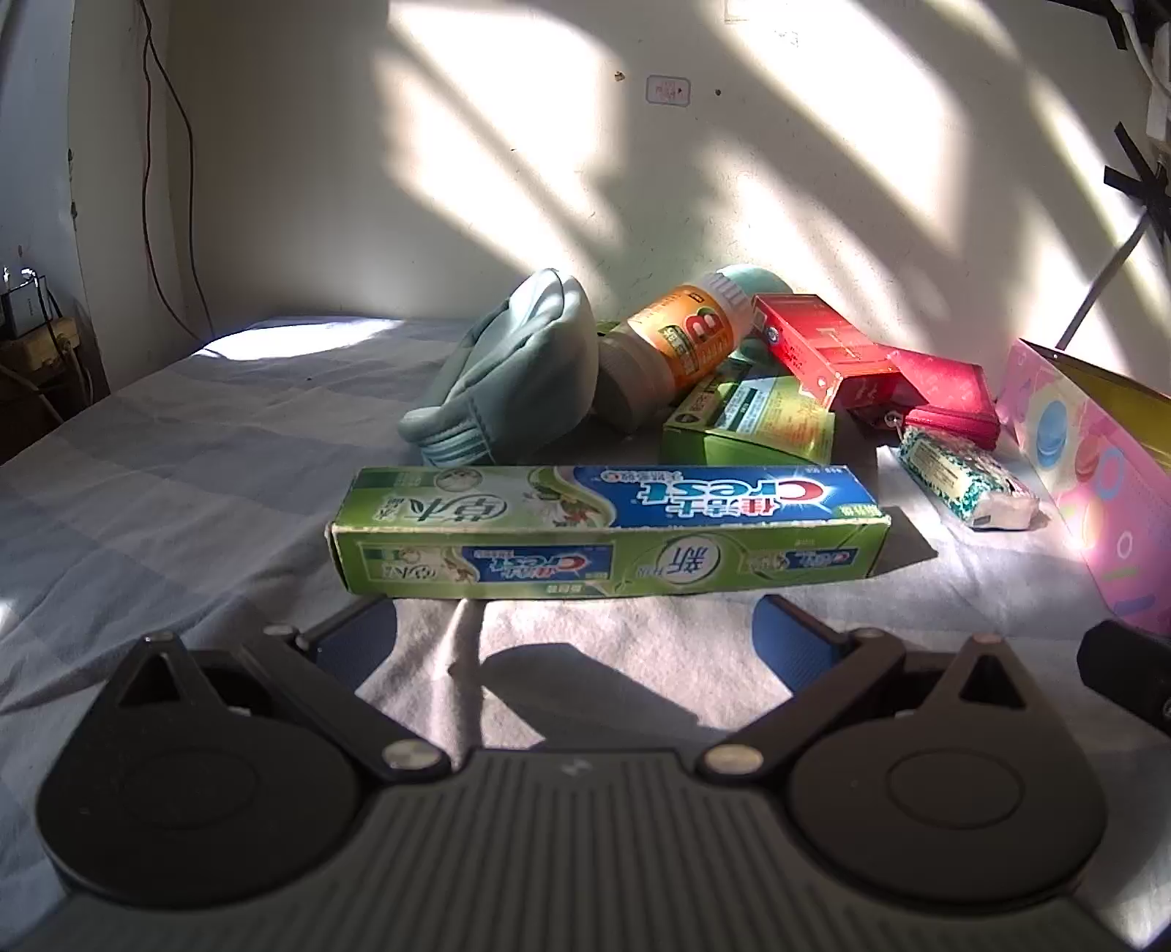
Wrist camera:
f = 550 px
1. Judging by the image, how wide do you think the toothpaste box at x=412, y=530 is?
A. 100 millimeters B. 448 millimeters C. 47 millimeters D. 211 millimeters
C
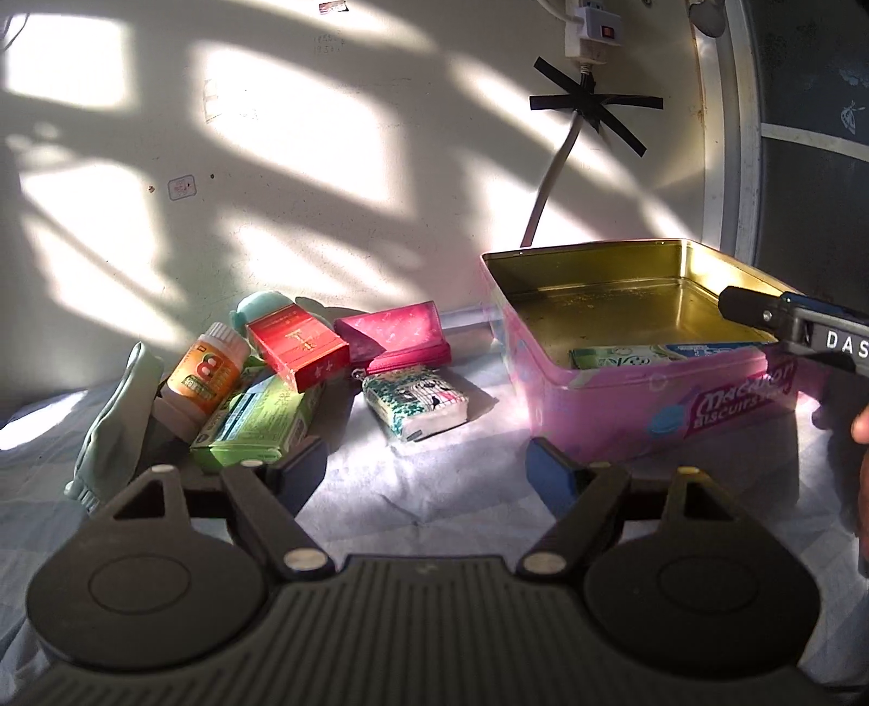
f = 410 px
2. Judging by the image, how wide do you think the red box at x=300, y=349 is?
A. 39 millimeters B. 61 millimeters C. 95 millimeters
B
